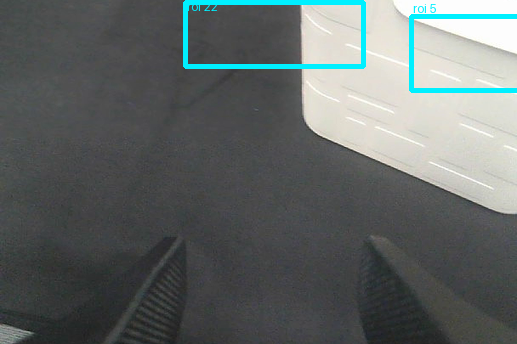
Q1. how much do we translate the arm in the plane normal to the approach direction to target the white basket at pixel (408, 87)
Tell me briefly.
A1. Translate 0.094 m to the right and 0.015 m up.

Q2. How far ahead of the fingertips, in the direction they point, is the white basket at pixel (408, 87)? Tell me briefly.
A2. Roughly 0.178 m.

